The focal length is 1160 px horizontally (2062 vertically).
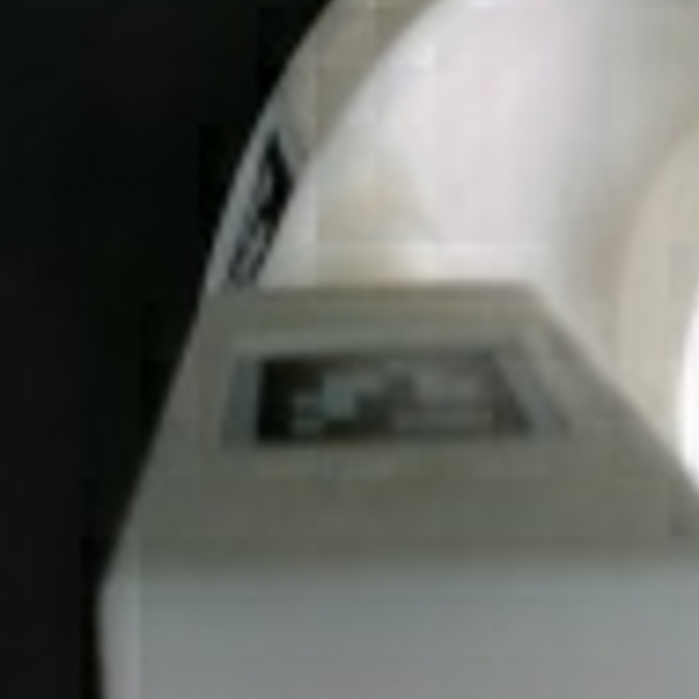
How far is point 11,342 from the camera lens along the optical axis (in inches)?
6.34

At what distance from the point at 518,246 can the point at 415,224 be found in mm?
16

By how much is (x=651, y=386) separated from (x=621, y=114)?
0.072 ft

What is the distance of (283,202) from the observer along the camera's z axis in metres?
0.120

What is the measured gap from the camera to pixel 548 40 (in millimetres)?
159

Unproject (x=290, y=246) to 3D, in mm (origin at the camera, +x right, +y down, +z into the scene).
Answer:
(-6, -6, 118)

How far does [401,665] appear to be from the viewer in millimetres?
70

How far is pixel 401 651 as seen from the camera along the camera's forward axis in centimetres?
7.0

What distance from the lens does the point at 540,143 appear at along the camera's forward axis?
164 mm

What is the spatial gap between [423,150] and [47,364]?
5.5 cm

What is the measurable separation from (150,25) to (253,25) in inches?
0.56

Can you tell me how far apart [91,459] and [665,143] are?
8.5 cm

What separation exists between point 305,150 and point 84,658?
0.071m

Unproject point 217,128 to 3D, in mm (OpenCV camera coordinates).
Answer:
(-19, -17, 162)

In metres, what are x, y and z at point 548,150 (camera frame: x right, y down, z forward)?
(0.028, -0.016, 0.164)

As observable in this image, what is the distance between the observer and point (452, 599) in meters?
0.069

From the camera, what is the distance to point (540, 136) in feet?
0.536

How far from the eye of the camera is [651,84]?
162 millimetres
